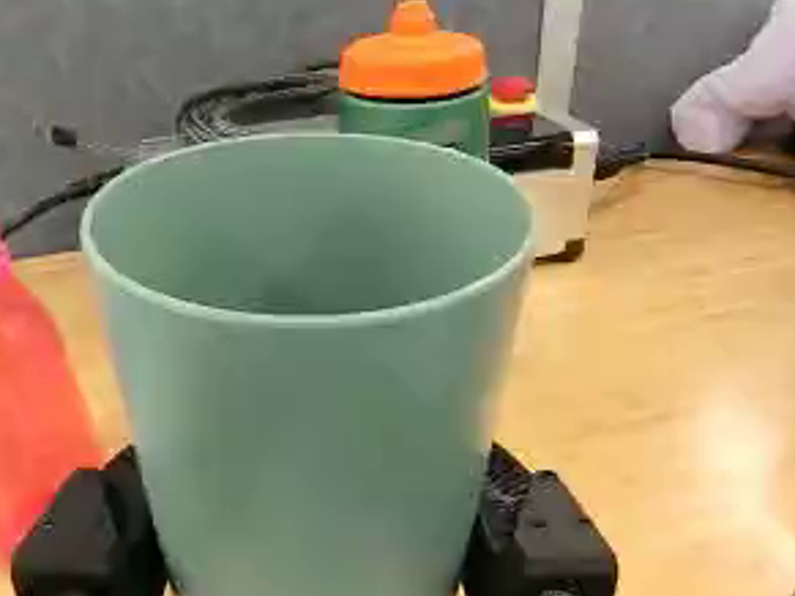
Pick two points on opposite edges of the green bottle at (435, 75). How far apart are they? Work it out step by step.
Physical span: about 6.7 cm
Endpoints: (343, 59), (486, 85)
Span in the image = sqrt((486 - 343)^2 + (85 - 59)^2) = 145 px
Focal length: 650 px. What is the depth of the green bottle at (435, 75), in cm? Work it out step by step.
Distance from the camera = focal length * physical span / span in the image = 650 * 6.7 / 145 = 30.0 cm
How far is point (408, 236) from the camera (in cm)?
14.4
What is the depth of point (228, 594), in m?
0.123
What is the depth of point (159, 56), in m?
0.589
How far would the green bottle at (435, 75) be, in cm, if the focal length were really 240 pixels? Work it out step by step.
Distance from the camera = focal length * physical span / span in the image = 240 * 6.7 / 145 = 11.1 cm
